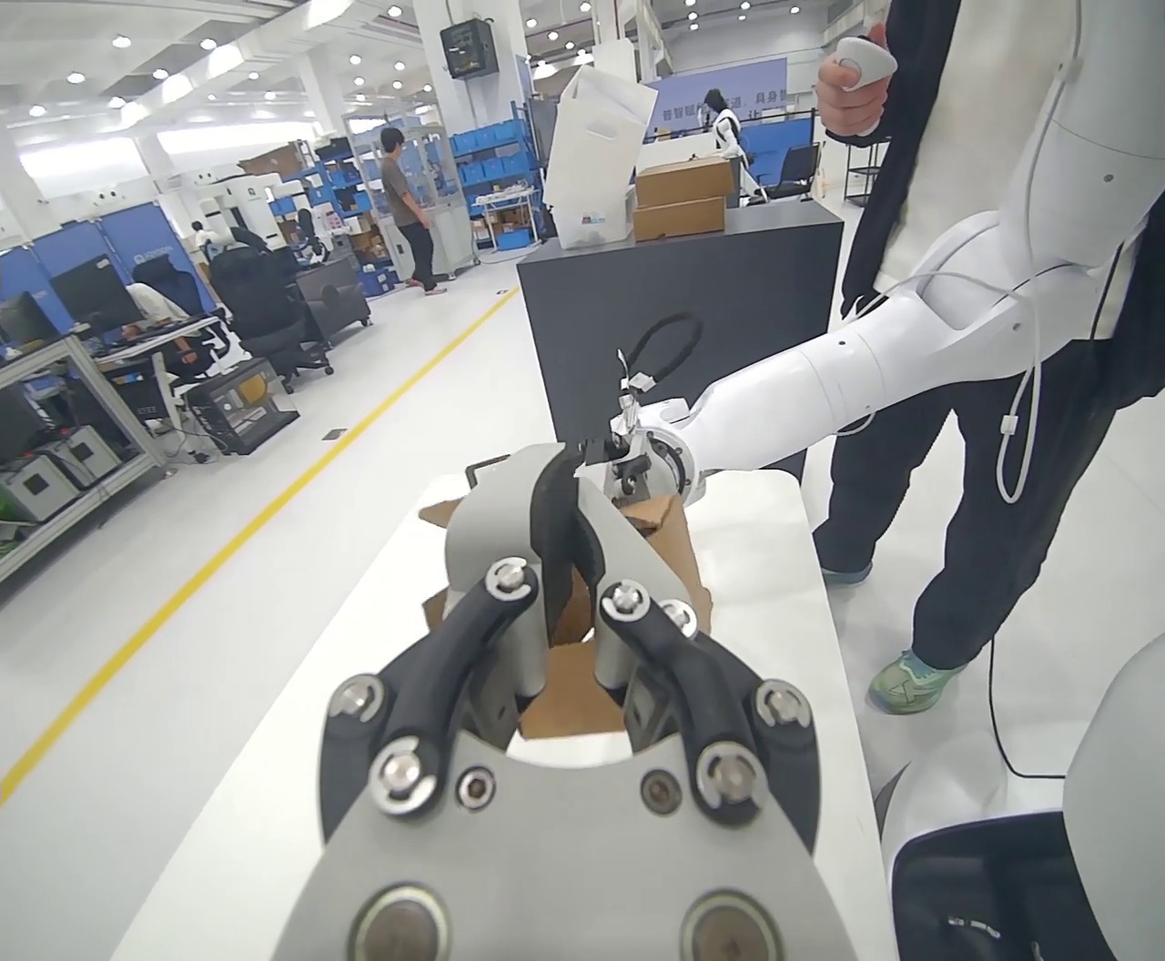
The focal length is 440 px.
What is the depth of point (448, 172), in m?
5.452
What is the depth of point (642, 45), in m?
5.204
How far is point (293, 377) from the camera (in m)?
3.575
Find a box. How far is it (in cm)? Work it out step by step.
Position in the image: (685, 218)
Edges: (634, 225), (725, 213)
Size in pixels = sqrt((725 - 634)^2 + (225 - 213)^2) = 92 px
Actual size ≈ 20.6 cm
Depth = focal length * actual size / size in pixels = 440 * 20.6 / 92 = 98.5 cm
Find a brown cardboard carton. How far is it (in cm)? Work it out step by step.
Position in the image: (702, 178)
Edges: (636, 188), (731, 175)
Size in pixels = sqrt((731 - 636)^2 + (188 - 175)^2) = 96 px
Actual size ≈ 20.6 cm
Depth = focal length * actual size / size in pixels = 440 * 20.6 / 96 = 94.4 cm
